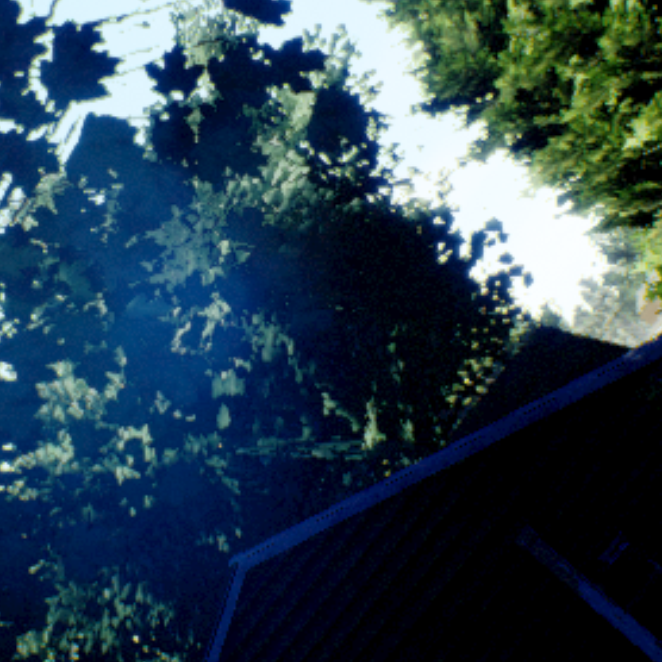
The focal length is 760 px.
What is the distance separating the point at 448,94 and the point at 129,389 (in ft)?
80.0

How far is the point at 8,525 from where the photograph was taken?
4791mm

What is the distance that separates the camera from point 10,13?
420 centimetres

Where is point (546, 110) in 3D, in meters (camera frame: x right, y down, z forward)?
(7.25, -7.66, 26.65)

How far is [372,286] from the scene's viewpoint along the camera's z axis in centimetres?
2507

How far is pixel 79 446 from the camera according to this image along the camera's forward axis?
16.3 ft

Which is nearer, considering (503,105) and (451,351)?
(503,105)

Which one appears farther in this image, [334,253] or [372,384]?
[372,384]

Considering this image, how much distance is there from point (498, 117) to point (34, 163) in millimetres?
24267

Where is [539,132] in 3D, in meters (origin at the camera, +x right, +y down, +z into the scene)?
(7.09, -7.02, 27.08)

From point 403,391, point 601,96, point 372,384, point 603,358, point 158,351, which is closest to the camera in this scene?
point 158,351

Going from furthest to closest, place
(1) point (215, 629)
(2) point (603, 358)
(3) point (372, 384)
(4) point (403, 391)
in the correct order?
(4) point (403, 391) → (3) point (372, 384) → (2) point (603, 358) → (1) point (215, 629)

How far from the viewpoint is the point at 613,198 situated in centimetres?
2548

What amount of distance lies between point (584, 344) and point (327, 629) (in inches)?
341

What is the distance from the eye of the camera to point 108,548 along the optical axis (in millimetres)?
5043

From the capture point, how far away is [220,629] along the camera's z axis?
32.3ft

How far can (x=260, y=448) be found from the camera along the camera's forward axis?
80.2ft

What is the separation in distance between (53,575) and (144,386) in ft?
22.6

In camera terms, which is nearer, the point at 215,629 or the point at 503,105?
the point at 215,629

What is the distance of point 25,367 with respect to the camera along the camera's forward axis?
482 cm

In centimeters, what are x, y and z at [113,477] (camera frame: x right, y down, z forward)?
(-668, 436, 2313)

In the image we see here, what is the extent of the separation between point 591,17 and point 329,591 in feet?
56.7

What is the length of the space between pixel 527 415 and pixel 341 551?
9.47ft
